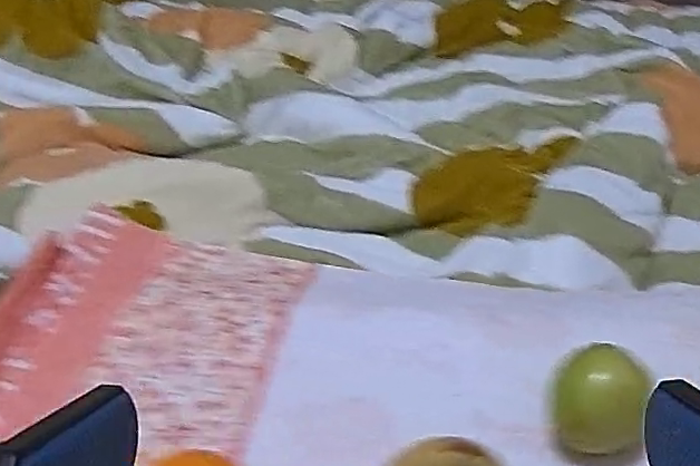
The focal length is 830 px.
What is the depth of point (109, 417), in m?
0.130
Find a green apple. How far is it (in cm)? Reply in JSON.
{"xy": [602, 385], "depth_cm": 39.2}
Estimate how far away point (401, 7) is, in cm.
131.0
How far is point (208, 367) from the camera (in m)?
0.478
